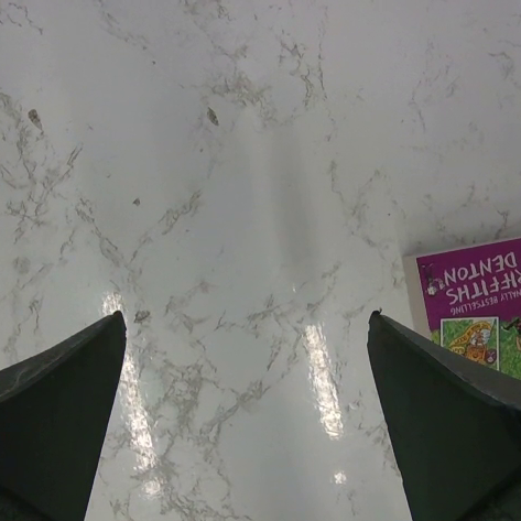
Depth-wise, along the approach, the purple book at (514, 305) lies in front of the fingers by 0.077 meters.
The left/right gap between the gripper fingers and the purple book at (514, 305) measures 0.174 meters right.
